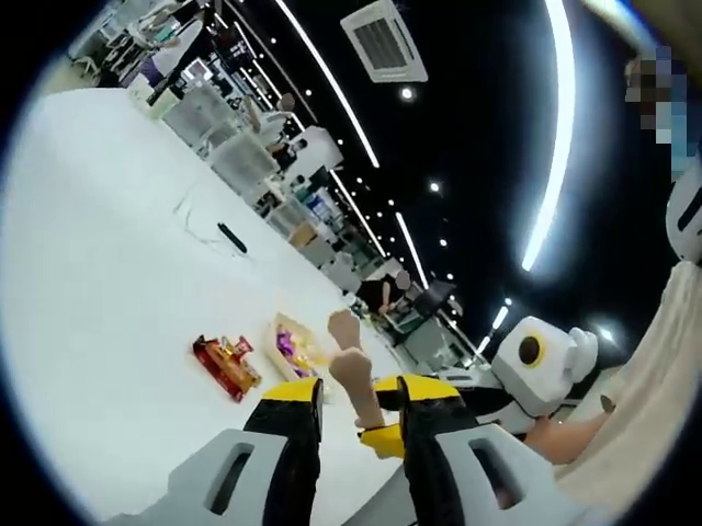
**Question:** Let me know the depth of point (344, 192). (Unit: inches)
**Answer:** 188.6 inches

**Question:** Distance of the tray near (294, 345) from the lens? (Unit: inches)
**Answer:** 18.0 inches

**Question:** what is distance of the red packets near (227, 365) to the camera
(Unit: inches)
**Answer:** 9.4 inches

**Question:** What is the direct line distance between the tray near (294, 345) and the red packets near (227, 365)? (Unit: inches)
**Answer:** 8.9 inches

